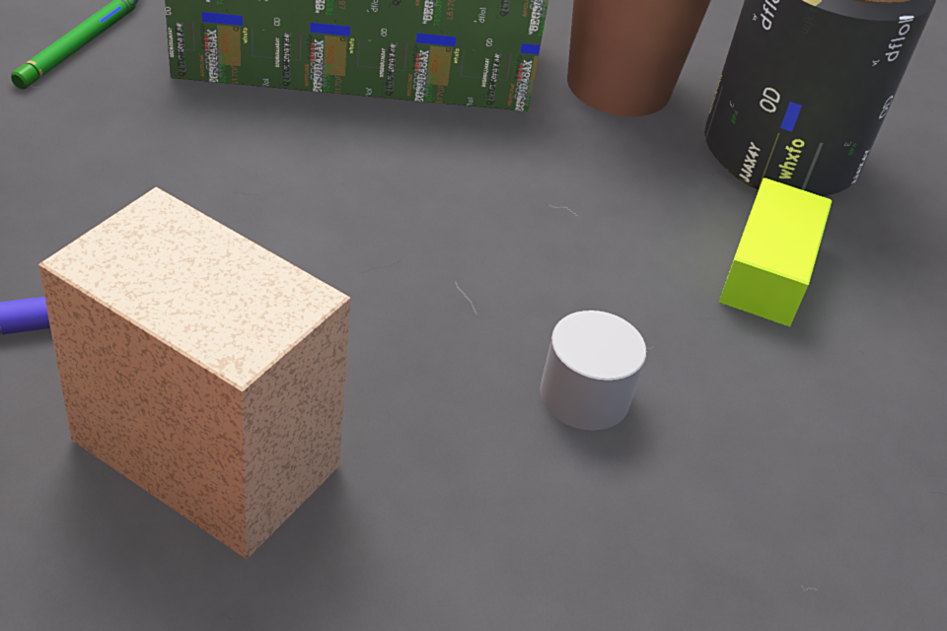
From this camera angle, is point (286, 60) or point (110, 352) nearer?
point (110, 352)

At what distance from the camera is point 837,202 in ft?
1.912

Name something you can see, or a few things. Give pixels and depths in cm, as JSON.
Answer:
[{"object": "block", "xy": [776, 252], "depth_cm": 50.7}, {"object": "cylinder", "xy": [592, 370], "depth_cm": 44.0}]

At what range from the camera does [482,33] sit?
57.3 centimetres

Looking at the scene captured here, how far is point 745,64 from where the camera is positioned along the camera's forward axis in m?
0.550

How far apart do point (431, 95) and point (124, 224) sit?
248 mm

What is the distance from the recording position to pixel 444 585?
0.403m

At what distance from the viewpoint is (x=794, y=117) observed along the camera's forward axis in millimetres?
543

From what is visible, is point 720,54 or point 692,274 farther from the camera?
point 720,54

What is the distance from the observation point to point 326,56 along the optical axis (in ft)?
1.907

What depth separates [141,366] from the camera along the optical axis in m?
0.365

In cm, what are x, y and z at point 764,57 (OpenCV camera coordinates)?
(13.2, -11.7, 53.7)

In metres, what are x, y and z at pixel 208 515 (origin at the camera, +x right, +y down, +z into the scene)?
(-0.089, 0.067, 0.397)

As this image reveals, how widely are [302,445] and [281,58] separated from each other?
0.838 ft

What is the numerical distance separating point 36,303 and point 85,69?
0.583ft

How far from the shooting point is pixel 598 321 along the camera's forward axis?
0.459 m

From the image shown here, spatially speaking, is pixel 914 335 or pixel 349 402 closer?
pixel 349 402

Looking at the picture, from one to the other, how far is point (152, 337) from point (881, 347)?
316 mm
